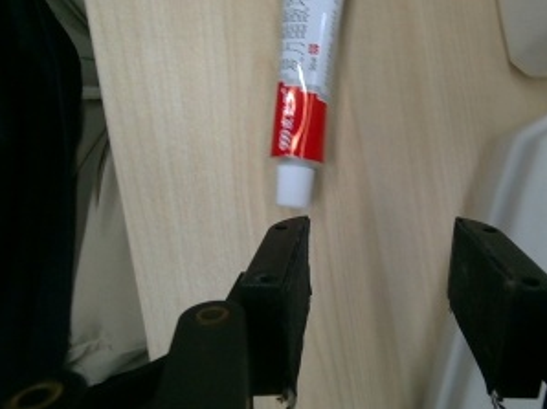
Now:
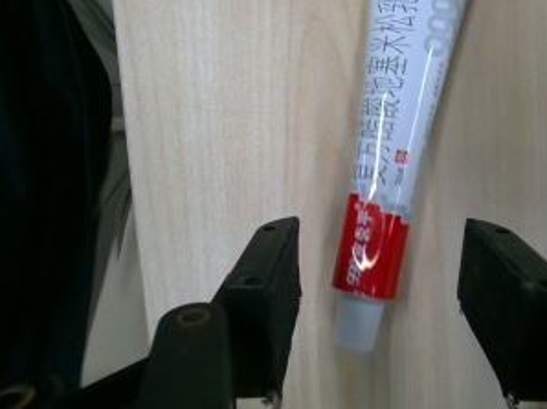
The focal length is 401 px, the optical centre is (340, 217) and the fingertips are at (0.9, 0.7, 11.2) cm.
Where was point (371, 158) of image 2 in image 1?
[291, 53]
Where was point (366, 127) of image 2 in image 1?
[285, 31]
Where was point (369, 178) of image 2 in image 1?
[291, 68]
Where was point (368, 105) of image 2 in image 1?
[285, 15]
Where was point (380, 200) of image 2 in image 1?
[300, 83]
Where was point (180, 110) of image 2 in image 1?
[140, 39]
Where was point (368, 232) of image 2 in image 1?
[292, 108]
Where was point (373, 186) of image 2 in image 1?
[294, 74]
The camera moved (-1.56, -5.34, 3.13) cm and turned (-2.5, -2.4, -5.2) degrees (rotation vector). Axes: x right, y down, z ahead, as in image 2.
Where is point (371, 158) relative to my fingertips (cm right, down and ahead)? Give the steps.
In image 1: (291, 53)
Lens distortion: small
Corrected for the turn = (291, 53) rotated by (2.5, 2.4, 5.2) degrees = (323, 30)
Shift in y = 30 - 158 = -128 px
Pixels from centre = 30 - 217 = -187 px
Depth = (focal length * move down - pixels from centre * move ahead) / shift = (401 * (-5.34) - (-187) * 3.13) / (-128) = (-2141.34 - (-585.31)) / (-128) = -1556.03 / (-128) = 12.2 cm
Right of the camera = (x - centre x) * depth / focal length = (371 - 340) * 12.2 / 401 = 0.9 cm
Down from the camera = (y - centre y) * depth / focal length = (158 - 217) * 12.2 / 401 = -1.8 cm
Offset = (right, down, depth) - fingertips = (0.9, -1.8, 12.2) - (0.9, 0.7, 11.2) = (0.0, -2.5, 1.0) cm
Would the fingertips close on that exact spot? no
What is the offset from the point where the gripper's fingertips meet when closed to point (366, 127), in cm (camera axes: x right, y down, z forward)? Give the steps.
In image 1: (285, 31)
Lens distortion: small
Corrected for the turn = (285, 31) rotated by (2.5, 2.4, 5.2) degrees = (319, 7)
Shift in y = 7 - 127 = -120 px
Pixels from centre = 7 - 217 = -210 px
Depth = (focal length * move down - pixels from centre * move ahead) / shift = (401 * (-5.34) - (-210) * 3.13) / (-120) = (-2141.34 - (-657.3)) / (-120) = -1484.04 / (-120) = 12.4 cm
Right of the camera = (x - centre x) * depth / focal length = (366 - 340) * 12.4 / 401 = 0.8 cm
Down from the camera = (y - centre y) * depth / focal length = (127 - 217) * 12.4 / 401 = -2.8 cm
Offset = (right, down, depth) - fingertips = (0.8, -2.8, 12.4) - (0.9, 0.7, 11.2) = (-0.1, -3.5, 1.2) cm
Would the fingertips close on that exact spot? no
